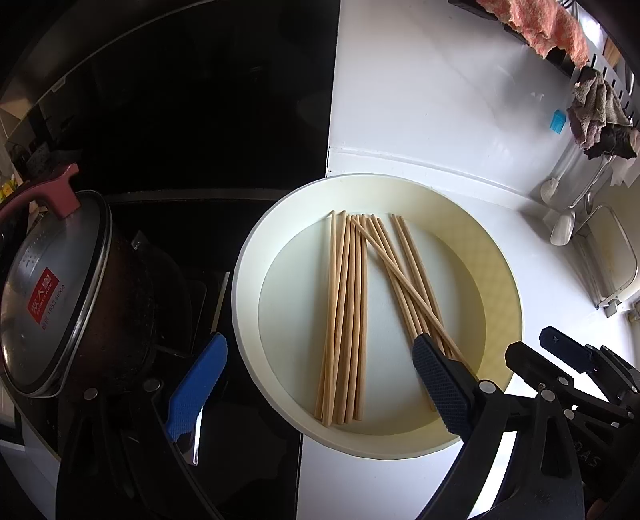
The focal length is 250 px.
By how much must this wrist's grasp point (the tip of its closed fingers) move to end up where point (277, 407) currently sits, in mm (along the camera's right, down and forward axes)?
(-28, 58, 12)

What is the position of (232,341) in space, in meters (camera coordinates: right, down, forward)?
(-0.091, 0.078, 0.236)

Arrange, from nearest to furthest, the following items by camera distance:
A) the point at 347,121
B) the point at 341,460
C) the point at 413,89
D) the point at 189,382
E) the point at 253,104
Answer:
the point at 189,382
the point at 341,460
the point at 253,104
the point at 413,89
the point at 347,121

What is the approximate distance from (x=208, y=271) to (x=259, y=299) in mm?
88

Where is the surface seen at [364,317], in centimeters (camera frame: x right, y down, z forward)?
(4.4, 5.0, 23.6)

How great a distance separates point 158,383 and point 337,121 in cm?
37.9

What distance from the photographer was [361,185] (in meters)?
0.278

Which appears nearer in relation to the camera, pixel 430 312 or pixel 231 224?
pixel 430 312

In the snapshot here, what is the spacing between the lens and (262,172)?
32.0 centimetres

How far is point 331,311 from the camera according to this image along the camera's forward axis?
0.236 metres

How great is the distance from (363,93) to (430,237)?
0.736 feet

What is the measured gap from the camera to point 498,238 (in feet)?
1.145

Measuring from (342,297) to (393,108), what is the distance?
11.12 inches

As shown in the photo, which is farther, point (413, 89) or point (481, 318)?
point (413, 89)

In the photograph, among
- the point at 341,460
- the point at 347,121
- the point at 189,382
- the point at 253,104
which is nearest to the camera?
the point at 189,382

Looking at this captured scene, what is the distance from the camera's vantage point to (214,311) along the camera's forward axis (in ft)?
0.829

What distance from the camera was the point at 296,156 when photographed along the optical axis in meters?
0.297

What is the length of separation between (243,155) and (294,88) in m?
0.119

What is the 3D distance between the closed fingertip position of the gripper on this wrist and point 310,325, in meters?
0.104

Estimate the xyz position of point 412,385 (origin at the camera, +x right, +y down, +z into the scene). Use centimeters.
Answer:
(8.8, 11.4, 20.4)

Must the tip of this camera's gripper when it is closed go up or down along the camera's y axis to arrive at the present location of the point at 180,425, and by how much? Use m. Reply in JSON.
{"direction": "down", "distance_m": 0.017}

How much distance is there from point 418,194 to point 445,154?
0.156 m

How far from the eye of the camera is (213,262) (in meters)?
0.286

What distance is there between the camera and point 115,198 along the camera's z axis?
0.342 meters

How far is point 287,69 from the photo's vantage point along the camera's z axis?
19.6 cm

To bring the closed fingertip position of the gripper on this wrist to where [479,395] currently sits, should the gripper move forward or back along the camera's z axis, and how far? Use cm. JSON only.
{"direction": "back", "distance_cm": 7.0}
